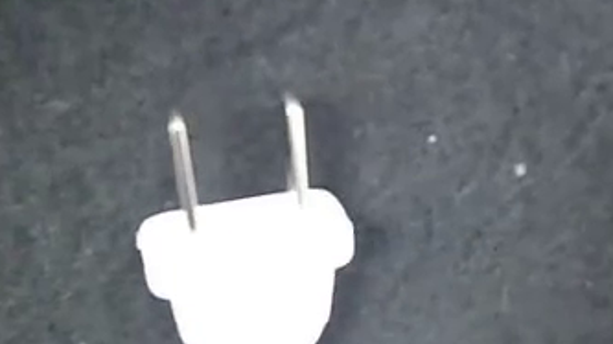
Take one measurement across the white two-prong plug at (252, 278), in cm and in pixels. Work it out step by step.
Physical size ~ 2.6 cm
Opposite edges: (172, 313), (354, 234)
Size in the image = sqrt((354 - 172)**2 + (313 - 234)**2) = 198 px
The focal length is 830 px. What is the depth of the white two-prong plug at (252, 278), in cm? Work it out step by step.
Distance = focal length * physical size / size in the image = 830 * 2.6 / 198 = 10.9 cm
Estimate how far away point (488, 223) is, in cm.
10.9
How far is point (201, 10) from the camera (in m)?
0.098
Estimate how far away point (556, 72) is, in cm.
10.1
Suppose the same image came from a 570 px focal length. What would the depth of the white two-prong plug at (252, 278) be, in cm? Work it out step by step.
Distance = focal length * physical size / size in the image = 570 * 2.6 / 198 = 7.5 cm
